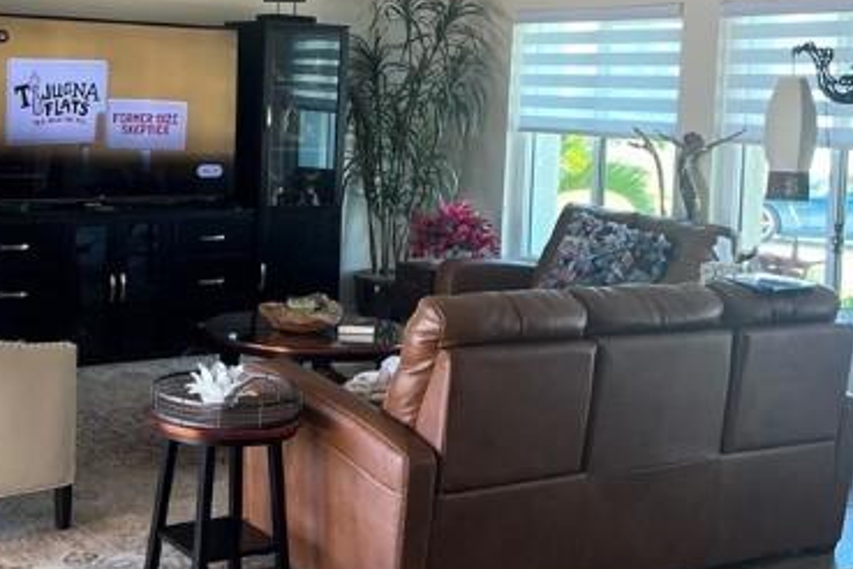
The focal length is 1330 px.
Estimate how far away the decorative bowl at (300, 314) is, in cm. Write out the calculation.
Edges: (260, 316), (341, 306)
Actual span ≈ 31.5 cm
Span in pixels = sqrt((341 - 260)^2 + (316 - 306)^2) = 82 px
Depth = focal length * actual span / span in pixels = 1330 * 31.5 / 82 = 510.9 cm
